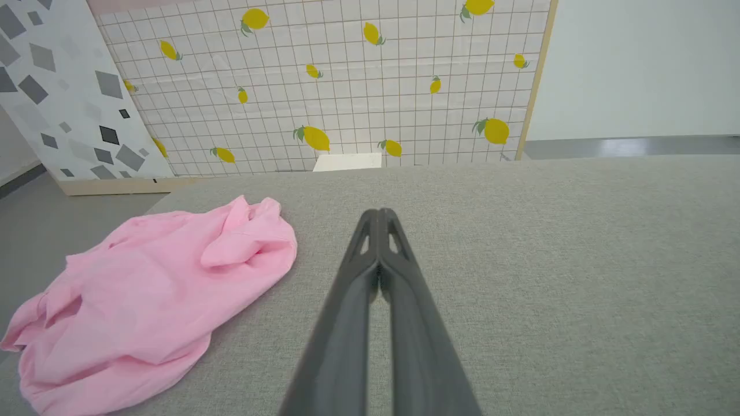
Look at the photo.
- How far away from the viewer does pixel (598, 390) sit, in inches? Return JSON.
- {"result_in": 7.2}
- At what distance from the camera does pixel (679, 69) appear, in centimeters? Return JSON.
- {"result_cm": 91.5}
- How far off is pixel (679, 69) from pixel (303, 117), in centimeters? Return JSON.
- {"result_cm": 130.5}
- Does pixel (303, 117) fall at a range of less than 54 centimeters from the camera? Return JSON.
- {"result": false}
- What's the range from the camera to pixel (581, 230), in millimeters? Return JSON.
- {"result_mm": 299}
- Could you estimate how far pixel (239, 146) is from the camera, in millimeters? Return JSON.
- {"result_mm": 984}
